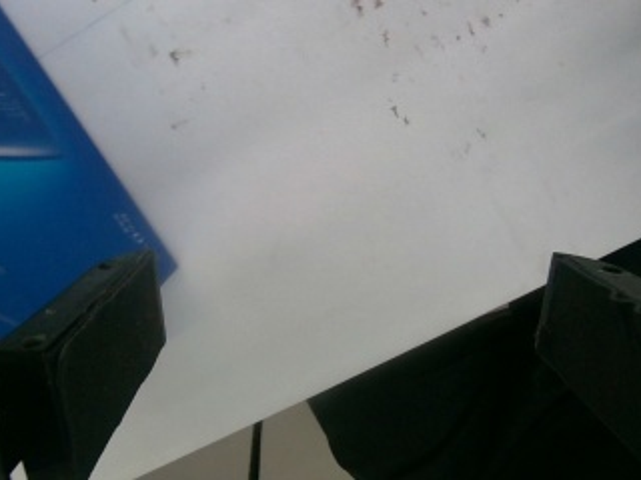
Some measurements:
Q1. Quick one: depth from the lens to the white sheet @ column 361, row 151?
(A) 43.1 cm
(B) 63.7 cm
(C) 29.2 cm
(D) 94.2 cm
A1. (C)

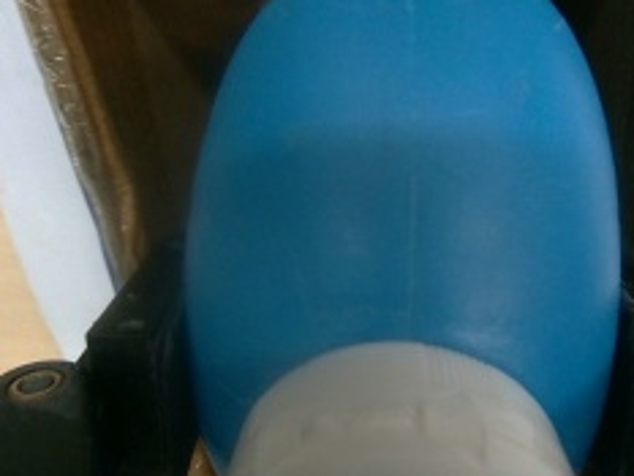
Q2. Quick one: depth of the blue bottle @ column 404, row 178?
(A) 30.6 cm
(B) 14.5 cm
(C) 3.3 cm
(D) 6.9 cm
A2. (D)

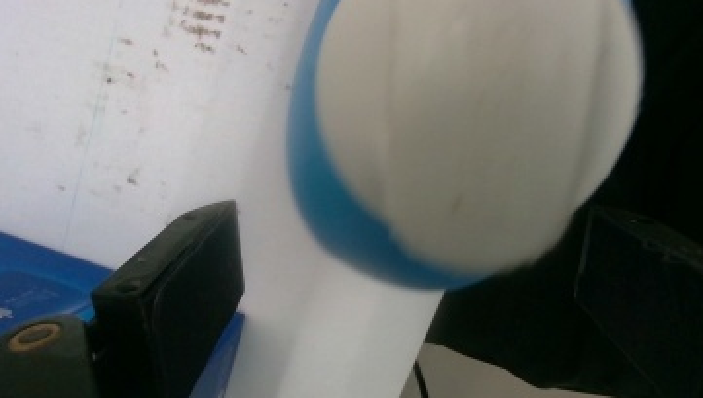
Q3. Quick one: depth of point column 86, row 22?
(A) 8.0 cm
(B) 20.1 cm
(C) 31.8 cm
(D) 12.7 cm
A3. (C)

